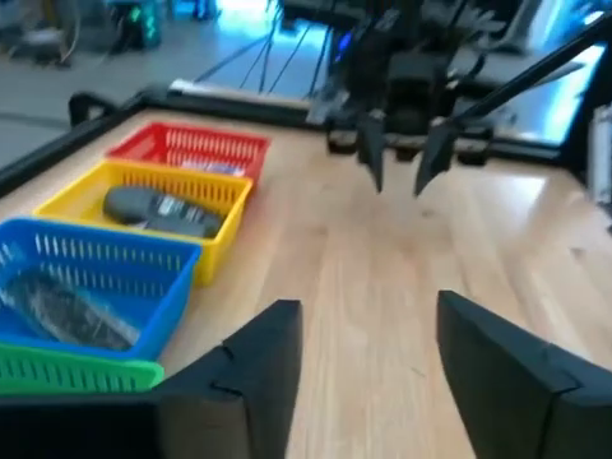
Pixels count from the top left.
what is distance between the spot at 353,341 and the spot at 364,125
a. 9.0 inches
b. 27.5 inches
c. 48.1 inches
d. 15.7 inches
a. 9.0 inches
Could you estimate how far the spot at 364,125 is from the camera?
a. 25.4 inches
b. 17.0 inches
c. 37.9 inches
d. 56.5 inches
b. 17.0 inches
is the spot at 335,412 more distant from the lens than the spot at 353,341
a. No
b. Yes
a. No
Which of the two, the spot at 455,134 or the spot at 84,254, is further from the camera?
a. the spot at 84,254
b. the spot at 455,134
b. the spot at 455,134
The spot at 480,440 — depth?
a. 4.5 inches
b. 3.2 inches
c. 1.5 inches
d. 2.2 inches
b. 3.2 inches
